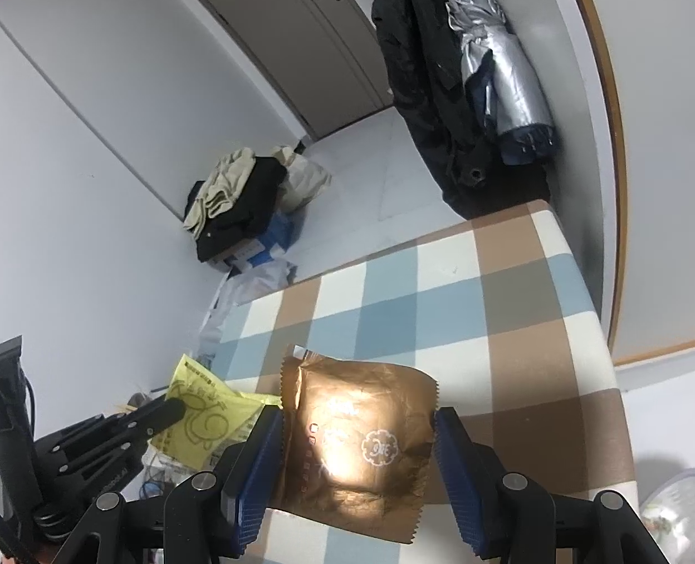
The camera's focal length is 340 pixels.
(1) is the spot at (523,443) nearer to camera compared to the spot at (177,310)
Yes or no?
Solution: yes
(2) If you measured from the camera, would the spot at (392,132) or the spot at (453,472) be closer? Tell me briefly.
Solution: Looks like the spot at (453,472).
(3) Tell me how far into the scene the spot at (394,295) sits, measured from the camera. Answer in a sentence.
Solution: I'd estimate 13.3 inches.
